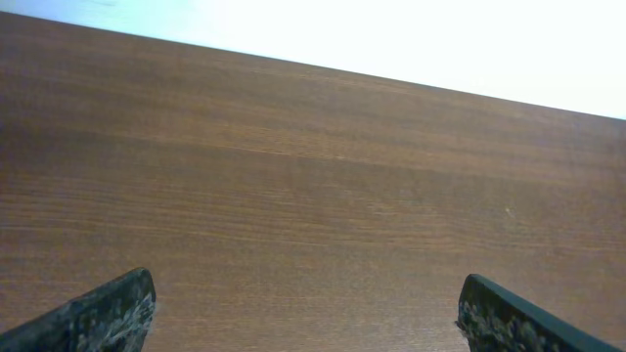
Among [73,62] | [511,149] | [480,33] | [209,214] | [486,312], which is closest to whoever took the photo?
[486,312]

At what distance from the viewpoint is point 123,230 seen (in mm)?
302

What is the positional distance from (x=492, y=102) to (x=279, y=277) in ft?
1.418

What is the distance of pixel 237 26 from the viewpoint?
0.393 meters

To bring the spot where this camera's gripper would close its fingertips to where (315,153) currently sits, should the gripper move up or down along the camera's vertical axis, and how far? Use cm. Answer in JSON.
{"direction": "up", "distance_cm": 6.3}

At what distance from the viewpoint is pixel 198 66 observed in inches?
15.87

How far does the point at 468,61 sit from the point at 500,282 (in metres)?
0.296

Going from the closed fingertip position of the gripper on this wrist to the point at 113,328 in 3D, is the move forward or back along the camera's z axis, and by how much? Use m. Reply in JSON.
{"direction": "back", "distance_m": 0.020}

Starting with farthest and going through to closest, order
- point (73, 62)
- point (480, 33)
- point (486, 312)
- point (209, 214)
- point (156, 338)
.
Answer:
point (480, 33) → point (73, 62) → point (209, 214) → point (156, 338) → point (486, 312)

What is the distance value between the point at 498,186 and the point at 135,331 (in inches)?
18.21

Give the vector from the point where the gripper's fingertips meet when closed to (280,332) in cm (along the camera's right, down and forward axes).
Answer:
(-3.0, 11.2, 20.0)

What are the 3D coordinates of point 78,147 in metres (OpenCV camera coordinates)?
(-0.243, -0.031, 0.325)

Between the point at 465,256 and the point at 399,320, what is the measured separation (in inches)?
4.60

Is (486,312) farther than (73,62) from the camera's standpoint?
No

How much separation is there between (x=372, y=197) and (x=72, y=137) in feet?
1.090

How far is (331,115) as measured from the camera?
0.418m

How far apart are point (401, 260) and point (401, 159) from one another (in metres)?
0.131

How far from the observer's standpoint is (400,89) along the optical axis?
18.43 inches

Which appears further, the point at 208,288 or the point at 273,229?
the point at 273,229

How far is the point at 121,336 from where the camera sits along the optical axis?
3.13 inches

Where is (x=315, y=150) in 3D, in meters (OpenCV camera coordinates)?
(0.002, -0.033, 0.390)

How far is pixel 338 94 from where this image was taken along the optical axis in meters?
0.436

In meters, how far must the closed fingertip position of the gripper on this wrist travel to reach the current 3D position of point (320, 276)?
0.241

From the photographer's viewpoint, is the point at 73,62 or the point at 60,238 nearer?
the point at 60,238

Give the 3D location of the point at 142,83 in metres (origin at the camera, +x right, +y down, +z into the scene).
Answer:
(-0.203, -0.110, 0.374)

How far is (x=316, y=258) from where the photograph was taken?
333mm

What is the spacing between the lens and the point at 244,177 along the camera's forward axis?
0.353 metres
